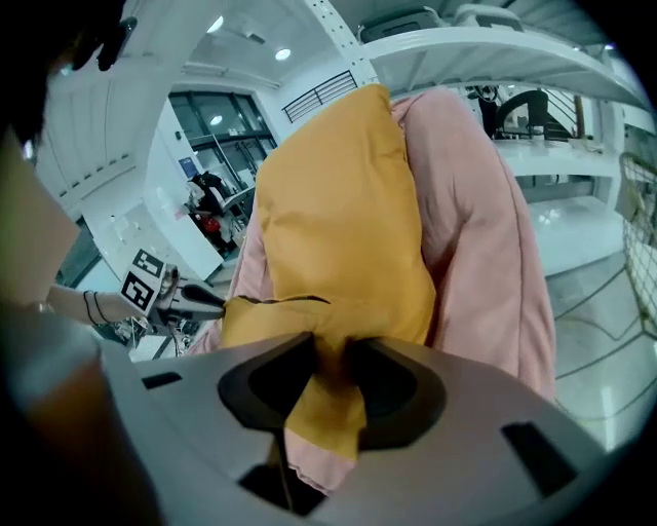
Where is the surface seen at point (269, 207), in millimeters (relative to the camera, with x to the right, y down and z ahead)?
(-141, -115, 311)

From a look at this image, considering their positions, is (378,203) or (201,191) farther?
(201,191)

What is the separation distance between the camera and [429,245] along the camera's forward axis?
25.0 cm

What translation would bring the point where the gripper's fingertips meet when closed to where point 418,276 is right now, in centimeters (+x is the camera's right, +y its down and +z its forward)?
(11.7, -3.1, 8.2)

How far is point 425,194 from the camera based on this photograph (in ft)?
0.782

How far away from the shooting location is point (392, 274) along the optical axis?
188 mm

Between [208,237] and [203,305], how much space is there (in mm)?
2952

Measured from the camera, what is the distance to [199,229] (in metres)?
2.098

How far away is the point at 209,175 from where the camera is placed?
228.6cm

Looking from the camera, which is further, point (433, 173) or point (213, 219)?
point (213, 219)

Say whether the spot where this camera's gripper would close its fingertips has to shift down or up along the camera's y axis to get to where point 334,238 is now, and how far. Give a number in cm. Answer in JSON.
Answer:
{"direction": "up", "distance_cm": 8.4}

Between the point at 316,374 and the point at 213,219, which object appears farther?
the point at 213,219

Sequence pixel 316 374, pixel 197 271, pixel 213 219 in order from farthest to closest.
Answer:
pixel 213 219 → pixel 197 271 → pixel 316 374

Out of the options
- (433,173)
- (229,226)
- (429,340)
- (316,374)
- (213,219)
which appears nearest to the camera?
(316,374)

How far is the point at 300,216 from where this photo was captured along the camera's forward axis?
24.6cm

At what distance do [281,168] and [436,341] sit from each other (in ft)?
1.247

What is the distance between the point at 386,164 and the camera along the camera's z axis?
0.188 metres

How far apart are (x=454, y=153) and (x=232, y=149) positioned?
513.3cm

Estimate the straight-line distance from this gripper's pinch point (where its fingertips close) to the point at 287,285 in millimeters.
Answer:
191

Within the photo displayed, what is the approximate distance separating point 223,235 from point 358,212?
3319 mm

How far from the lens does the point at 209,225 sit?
2.301 m

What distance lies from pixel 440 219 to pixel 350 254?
159 millimetres

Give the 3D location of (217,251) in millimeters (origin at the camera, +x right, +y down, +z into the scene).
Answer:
(-2125, -166, 2411)

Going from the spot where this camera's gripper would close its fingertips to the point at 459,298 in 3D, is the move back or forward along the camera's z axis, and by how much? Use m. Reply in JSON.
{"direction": "forward", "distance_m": 0.044}

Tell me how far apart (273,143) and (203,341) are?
6297 mm

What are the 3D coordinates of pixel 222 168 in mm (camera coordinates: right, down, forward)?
(-2816, -2292, 3050)

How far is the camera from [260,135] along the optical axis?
398.4cm
